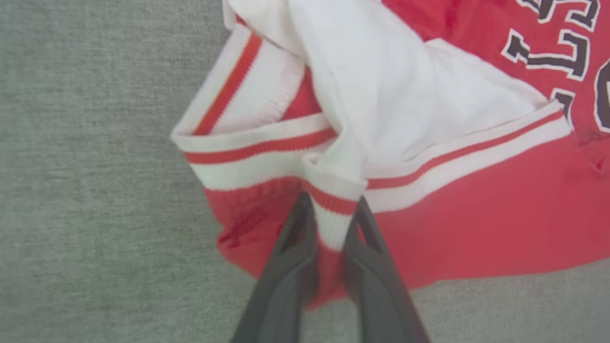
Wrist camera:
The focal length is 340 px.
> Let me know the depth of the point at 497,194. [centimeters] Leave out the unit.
16.4
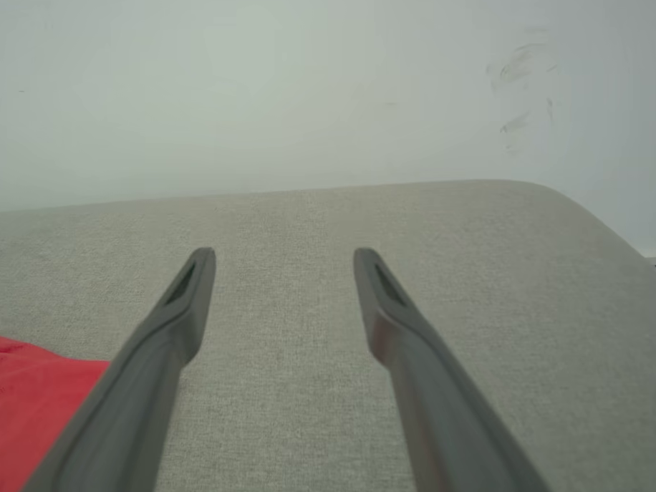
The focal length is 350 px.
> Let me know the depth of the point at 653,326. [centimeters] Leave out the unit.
29.3
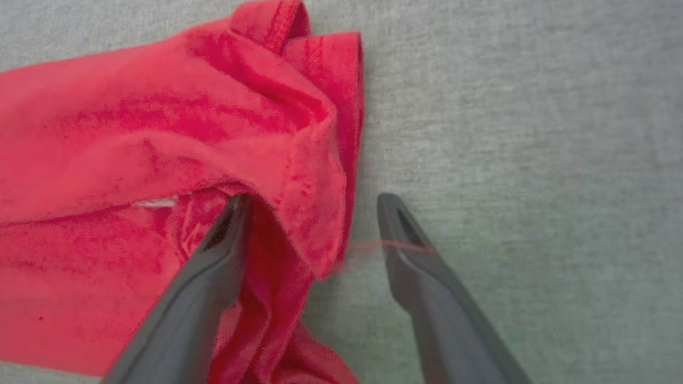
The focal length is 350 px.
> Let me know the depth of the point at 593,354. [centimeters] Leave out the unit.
9.8
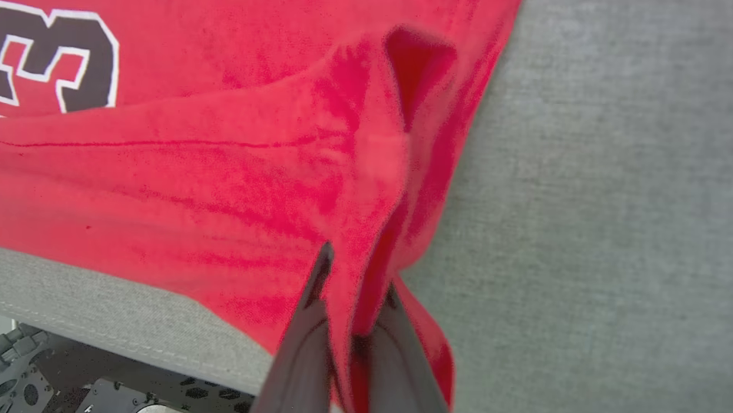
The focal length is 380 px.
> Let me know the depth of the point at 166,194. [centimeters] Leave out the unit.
12.6
